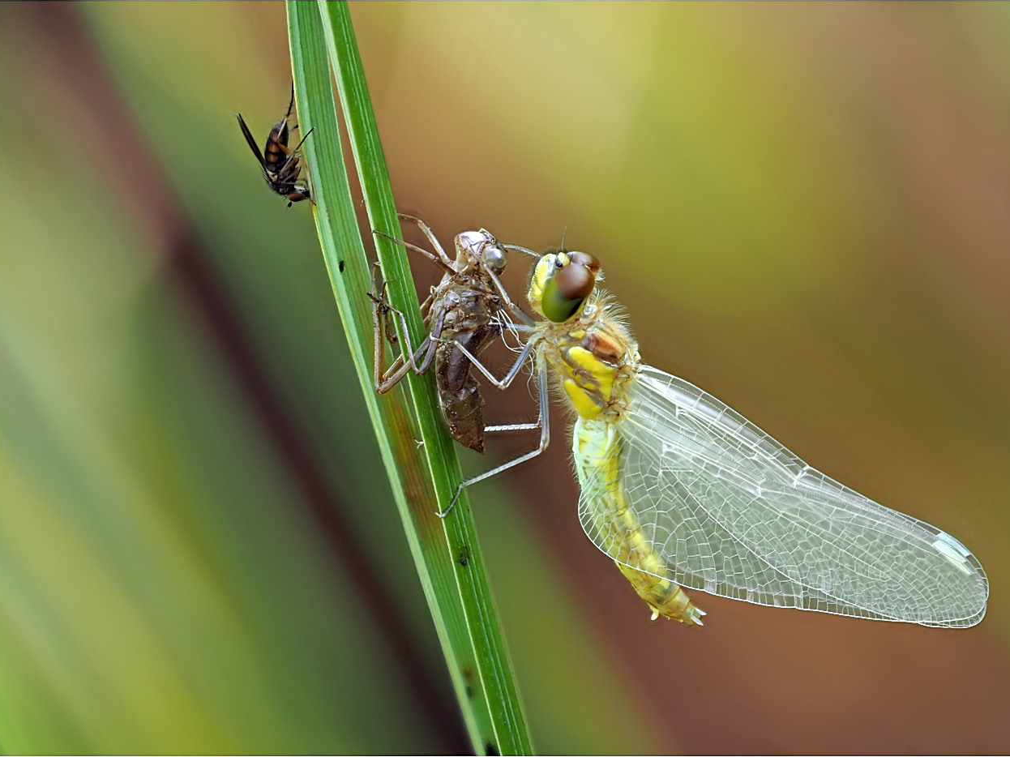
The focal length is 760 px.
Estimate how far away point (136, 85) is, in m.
0.055
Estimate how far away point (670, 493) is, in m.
0.052
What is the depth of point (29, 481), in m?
0.053
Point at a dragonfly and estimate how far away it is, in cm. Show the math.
Position in the image: (716, 485)
Endpoints: (462, 344), (966, 626)
Size in the image = sqrt((966 - 462)**2 + (626 - 344)**2) = 578 px
True size ~ 3.9 cm
Depth = focal length * true size / size in the image = 760 * 3.9 / 578 = 5.1 cm
